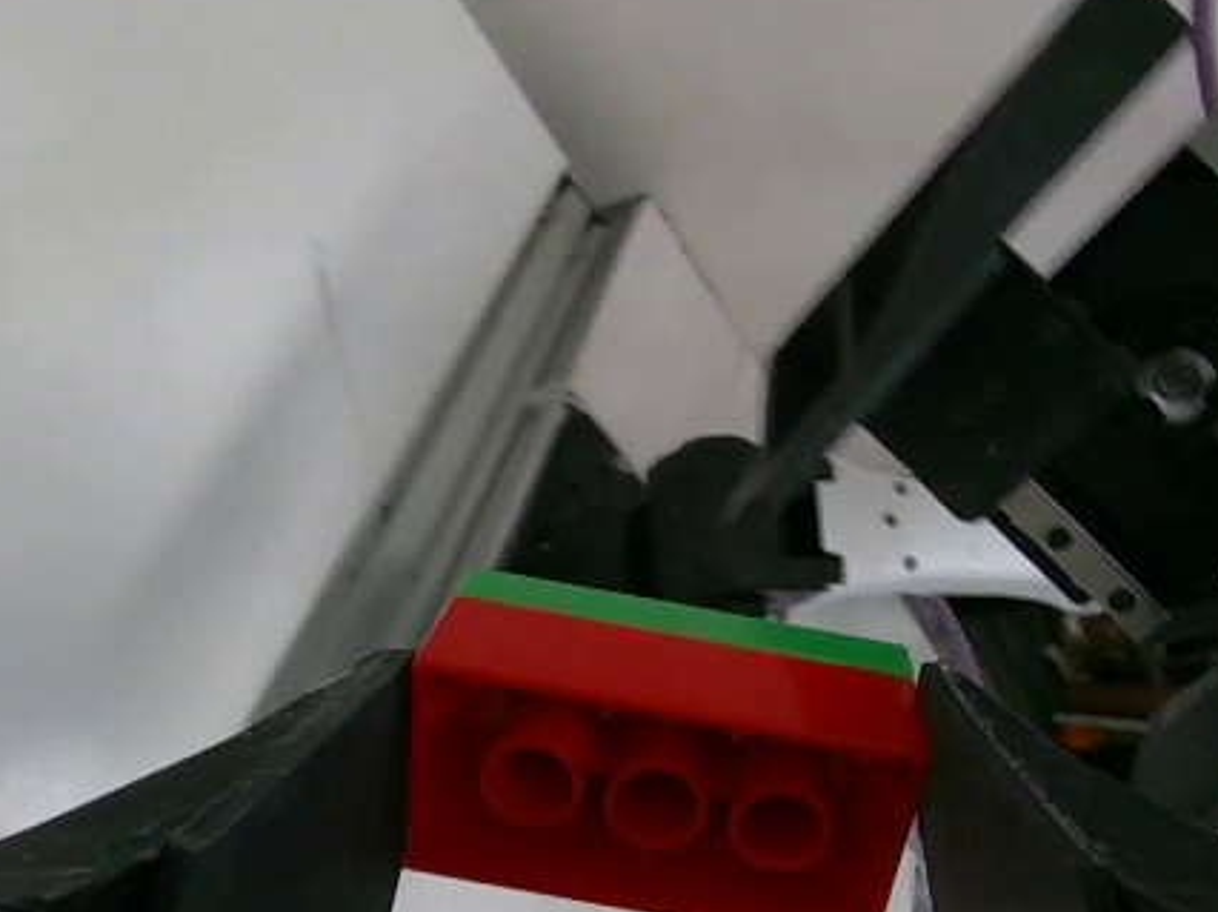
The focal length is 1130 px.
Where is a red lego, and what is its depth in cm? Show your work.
Pixel: (604, 764)
Endpoints: (636, 906), (689, 611)
Span in pixels = √((689 - 636)² + (906 - 611)²) = 300 px
Physical span ≈ 3.9 cm
Depth = focal length · physical span / span in pixels = 1130 · 3.9 / 300 = 14.7 cm
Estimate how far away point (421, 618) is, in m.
0.50
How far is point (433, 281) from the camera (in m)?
0.55
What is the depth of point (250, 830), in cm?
9.3
